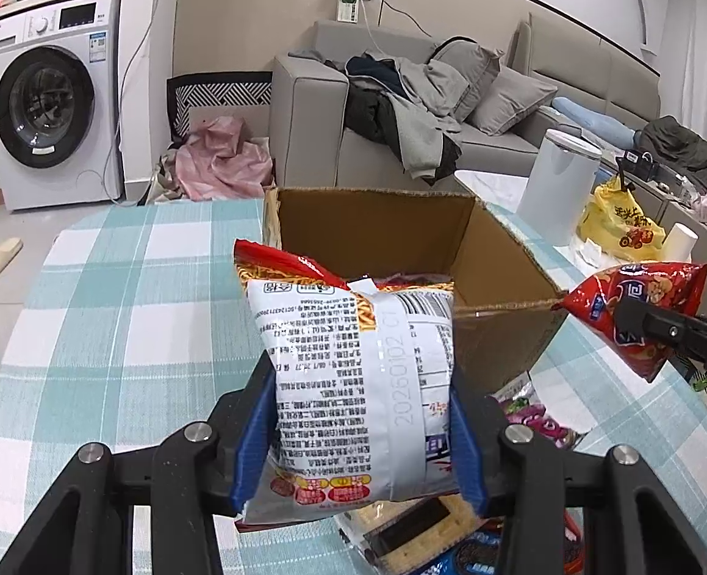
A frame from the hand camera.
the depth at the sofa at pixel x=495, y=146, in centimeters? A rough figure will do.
About 139 cm.
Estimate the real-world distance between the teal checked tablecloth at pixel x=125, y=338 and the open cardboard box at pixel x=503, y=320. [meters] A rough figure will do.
I get 0.29 m.
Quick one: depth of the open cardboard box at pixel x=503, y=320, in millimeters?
I'd say 216 mm.
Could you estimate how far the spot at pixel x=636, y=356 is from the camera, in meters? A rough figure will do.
About 0.17 m from the camera.
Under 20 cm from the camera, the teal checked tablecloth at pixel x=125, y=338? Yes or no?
No
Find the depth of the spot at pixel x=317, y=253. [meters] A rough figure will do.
The depth is 0.33 m.
